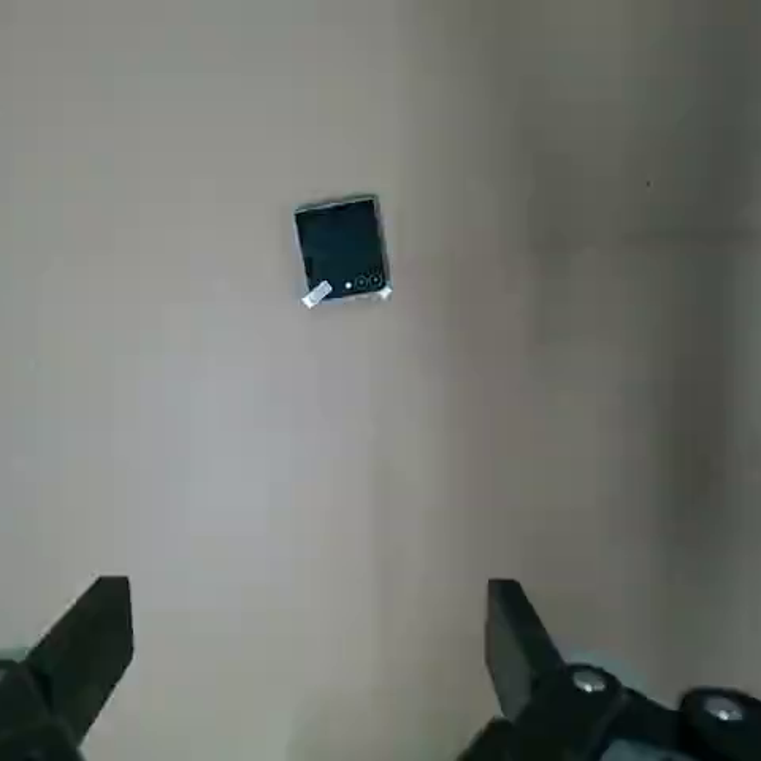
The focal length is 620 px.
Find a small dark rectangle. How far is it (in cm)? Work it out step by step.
Position in the image: (336, 230)
Opposite edges: (335, 202), (349, 295)
Size in pixels = √((349 − 335)² + (295 − 202)²) = 94 px
True size ≈ 8.4 cm
Depth = focal length × true size / size in pixels = 620 × 8.4 / 94 = 55.4 cm
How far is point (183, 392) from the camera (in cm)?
58.5
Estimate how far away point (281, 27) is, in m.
0.528
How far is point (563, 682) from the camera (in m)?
0.097
